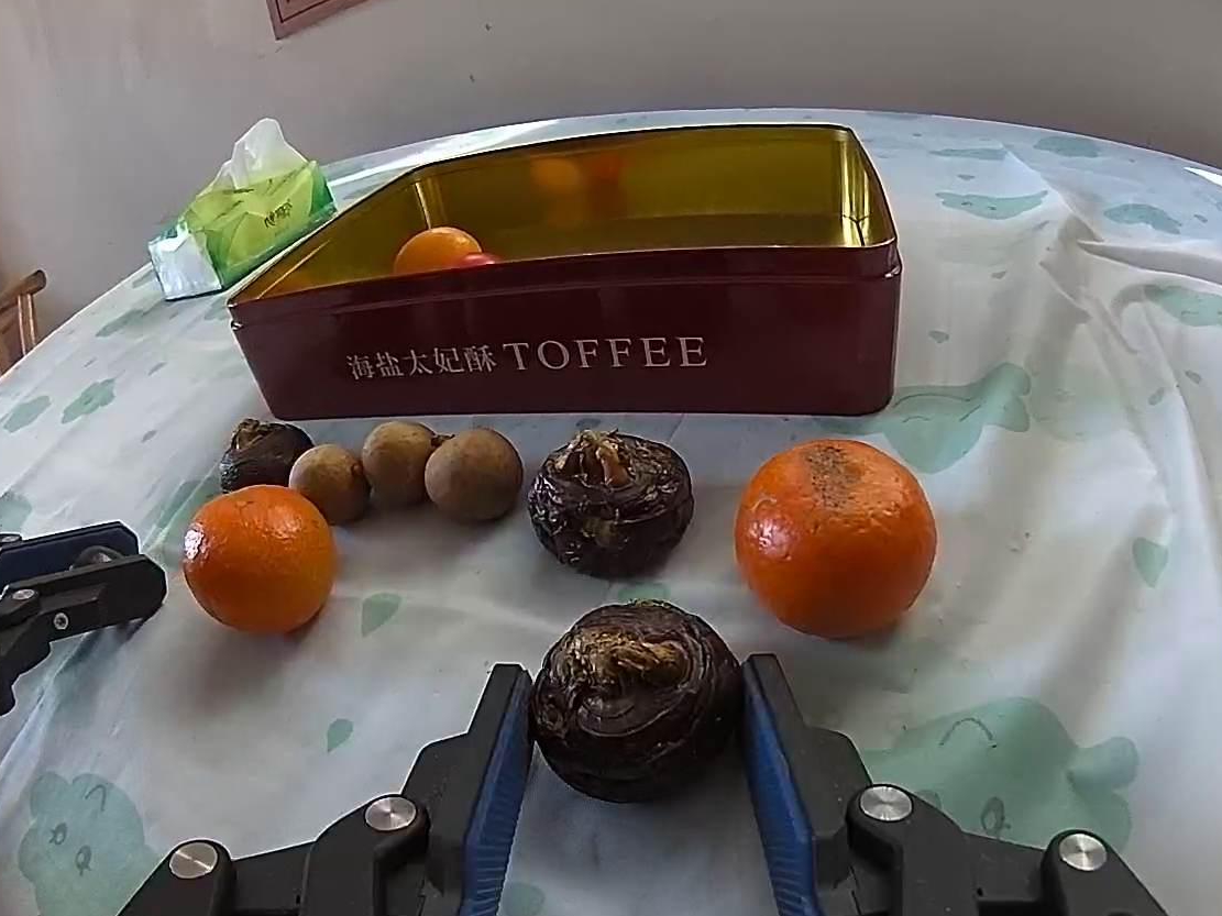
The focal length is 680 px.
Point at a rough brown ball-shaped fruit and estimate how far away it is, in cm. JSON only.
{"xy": [638, 687], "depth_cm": 10.8}
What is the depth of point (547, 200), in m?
0.337
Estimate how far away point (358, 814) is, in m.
0.074
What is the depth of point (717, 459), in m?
0.183
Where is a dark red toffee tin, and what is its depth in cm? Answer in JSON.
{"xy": [705, 266], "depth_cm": 16.9}
